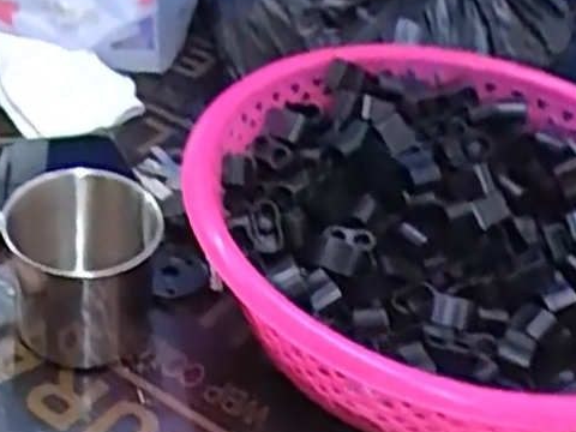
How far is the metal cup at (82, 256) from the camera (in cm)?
44.8
